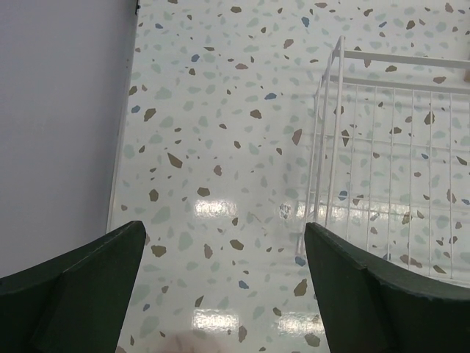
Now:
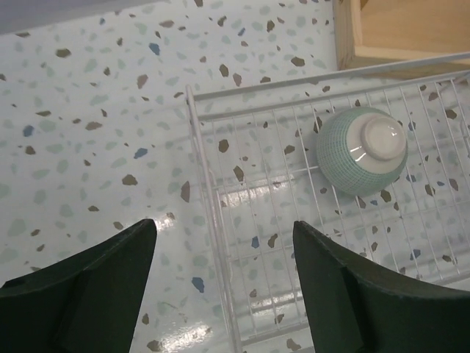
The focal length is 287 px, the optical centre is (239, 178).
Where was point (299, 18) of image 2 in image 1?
[441, 24]
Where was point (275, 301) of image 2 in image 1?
hidden
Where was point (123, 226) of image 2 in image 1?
[240, 146]
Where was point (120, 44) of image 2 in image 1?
[279, 12]
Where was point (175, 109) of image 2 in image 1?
[307, 71]
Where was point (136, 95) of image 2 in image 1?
[280, 53]
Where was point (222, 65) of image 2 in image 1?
[357, 47]
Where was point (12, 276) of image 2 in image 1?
[153, 154]
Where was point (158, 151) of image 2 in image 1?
[284, 99]
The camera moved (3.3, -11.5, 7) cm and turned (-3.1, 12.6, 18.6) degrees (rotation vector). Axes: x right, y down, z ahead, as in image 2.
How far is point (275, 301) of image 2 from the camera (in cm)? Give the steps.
Same point in image 1: hidden, so can't triangulate
Estimated depth ≈ 36.3 cm
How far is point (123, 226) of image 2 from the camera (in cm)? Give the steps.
Same point in image 1: (240, 146)
Lens distortion: small
Corrected for the turn = (240, 146) rotated by (3.1, -12.6, -18.6) degrees = (163, 141)
Shift in y = 141 - 226 = -85 px
Pixels from centre = 141 - 178 = -37 px
Depth = (focal length * move down - pixels from centre * move ahead) / shift = (287 * (-11.5) - (-37) * 7) / (-85) = (-3300.5 - (-259)) / (-85) = -3041.5 / (-85) = 35.8 cm
